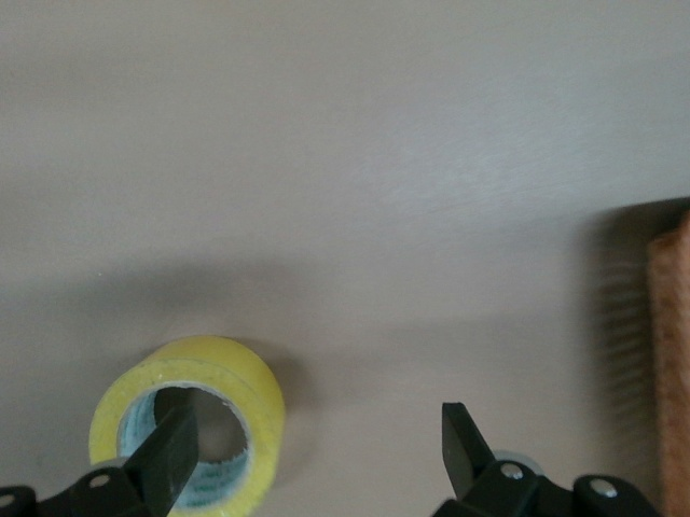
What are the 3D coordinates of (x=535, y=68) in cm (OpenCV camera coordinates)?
(12.3, -12.6, 27.2)

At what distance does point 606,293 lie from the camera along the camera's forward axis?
281mm

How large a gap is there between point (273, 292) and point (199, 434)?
0.11 meters

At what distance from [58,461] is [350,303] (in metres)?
0.22

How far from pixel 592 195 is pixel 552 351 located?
10.9cm

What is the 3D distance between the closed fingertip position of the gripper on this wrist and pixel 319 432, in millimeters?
131

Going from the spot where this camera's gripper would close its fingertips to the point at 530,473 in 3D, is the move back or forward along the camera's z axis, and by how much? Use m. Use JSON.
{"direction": "back", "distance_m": 0.061}

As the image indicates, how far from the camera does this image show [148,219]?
267 mm

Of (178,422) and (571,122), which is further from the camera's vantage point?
(571,122)

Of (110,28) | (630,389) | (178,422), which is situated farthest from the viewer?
(630,389)

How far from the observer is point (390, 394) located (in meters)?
0.28

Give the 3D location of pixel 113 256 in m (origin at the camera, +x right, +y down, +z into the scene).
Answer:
(-0.151, -0.002, 0.267)

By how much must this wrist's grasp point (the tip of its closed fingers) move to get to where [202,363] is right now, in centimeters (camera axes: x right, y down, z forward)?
(-6.8, -0.4, 6.1)

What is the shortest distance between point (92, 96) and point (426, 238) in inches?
9.09

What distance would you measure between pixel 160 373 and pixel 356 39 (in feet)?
0.76

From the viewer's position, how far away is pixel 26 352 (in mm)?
268

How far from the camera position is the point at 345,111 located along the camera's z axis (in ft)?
0.88

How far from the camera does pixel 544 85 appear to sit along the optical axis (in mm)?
273

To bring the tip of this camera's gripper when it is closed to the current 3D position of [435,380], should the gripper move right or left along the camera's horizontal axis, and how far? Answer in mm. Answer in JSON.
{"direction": "right", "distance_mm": 70}

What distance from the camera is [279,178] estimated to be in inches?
10.59

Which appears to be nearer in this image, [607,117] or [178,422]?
[178,422]

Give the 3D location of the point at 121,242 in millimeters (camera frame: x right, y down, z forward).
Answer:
(-146, -11, 267)

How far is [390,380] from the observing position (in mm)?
282

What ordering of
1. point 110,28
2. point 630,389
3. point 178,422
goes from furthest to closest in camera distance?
point 630,389
point 110,28
point 178,422

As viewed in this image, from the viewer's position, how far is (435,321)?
0.28m

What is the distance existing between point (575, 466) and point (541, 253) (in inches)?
6.02
